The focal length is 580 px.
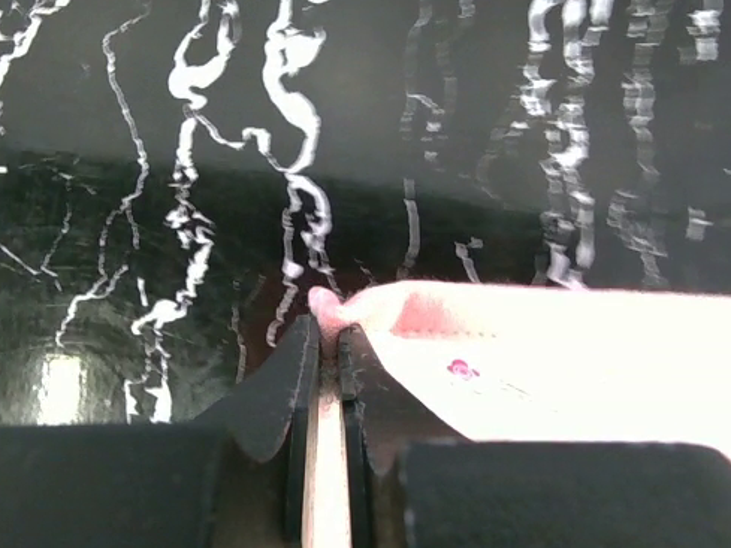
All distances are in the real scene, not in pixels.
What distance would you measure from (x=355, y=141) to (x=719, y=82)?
20.5 centimetres

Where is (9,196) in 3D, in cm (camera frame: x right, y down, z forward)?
(-14.3, -3.1, 22.5)

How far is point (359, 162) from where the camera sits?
26.3cm

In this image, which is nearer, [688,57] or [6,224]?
[6,224]

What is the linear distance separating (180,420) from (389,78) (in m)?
0.22

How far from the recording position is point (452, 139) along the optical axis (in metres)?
0.28

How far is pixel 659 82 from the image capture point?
0.30m

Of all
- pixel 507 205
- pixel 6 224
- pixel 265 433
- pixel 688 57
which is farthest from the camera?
pixel 688 57

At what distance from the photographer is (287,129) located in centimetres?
25.4

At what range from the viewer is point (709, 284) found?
1.031ft

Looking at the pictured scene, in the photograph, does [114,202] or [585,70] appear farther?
[585,70]

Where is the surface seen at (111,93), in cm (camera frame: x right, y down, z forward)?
(-10.5, -7.5, 23.5)

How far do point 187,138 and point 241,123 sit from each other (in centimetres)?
2.4

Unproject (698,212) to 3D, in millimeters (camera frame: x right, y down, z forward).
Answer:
(175, -32, 312)

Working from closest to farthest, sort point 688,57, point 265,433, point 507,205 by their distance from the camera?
1. point 265,433
2. point 507,205
3. point 688,57

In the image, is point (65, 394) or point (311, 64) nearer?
point (65, 394)

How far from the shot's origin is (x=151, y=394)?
24.0 centimetres

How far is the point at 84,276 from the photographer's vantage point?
0.23m

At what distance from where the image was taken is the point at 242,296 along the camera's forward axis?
250 mm

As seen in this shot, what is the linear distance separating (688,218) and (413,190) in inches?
6.02

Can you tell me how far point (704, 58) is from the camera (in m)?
0.31

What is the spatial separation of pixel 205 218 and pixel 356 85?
91 millimetres
